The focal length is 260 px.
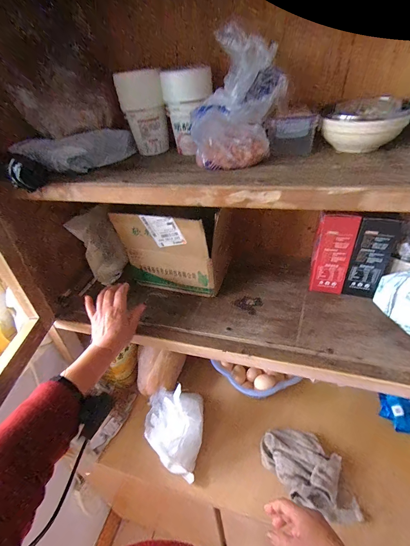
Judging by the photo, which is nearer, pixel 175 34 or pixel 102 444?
pixel 175 34

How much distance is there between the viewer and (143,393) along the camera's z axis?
0.732 meters

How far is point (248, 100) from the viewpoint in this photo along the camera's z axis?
1.469 ft

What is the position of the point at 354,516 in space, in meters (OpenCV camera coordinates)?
(0.297, 0.485, 0.523)

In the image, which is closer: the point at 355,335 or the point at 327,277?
the point at 355,335

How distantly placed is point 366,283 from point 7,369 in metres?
0.730

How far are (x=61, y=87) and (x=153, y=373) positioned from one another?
0.686m

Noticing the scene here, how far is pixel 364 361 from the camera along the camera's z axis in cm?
45.4

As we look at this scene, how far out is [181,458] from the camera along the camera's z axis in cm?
59.2

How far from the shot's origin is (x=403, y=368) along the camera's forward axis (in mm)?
439

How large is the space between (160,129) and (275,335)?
496 millimetres

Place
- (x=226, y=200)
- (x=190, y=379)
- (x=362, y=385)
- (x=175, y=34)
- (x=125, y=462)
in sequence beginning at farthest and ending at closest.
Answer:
1. (x=190, y=379)
2. (x=125, y=462)
3. (x=175, y=34)
4. (x=362, y=385)
5. (x=226, y=200)

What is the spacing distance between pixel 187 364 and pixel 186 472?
0.259 meters

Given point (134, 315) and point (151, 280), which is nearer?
point (134, 315)

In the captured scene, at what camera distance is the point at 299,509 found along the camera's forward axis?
40.3 centimetres

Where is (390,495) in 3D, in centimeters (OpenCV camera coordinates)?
(39.9, 47.9, 56.7)

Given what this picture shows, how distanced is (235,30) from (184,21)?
0.271 m

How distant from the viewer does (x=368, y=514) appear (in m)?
0.529

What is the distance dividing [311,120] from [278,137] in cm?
6.0

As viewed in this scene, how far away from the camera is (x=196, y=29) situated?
59.7 cm

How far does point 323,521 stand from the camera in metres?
0.376

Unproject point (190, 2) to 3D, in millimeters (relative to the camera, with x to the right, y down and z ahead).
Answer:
(-30, -580, 563)

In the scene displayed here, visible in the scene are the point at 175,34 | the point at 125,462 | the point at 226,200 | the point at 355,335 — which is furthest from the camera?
the point at 125,462
